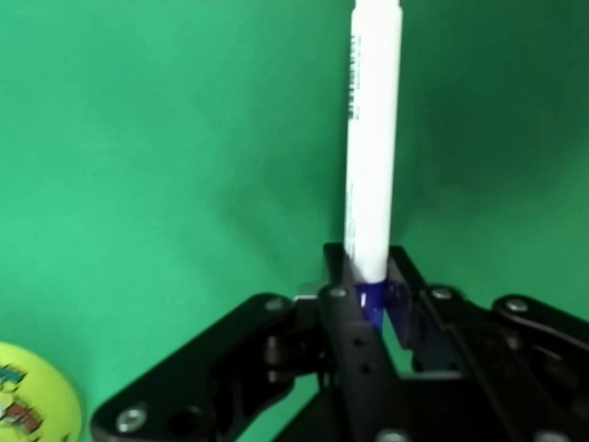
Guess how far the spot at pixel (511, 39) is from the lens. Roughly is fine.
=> about 17 centimeters
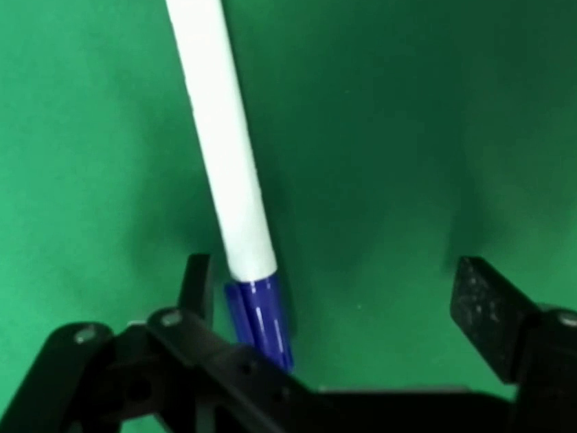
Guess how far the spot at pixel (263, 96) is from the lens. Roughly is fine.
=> about 16 centimeters
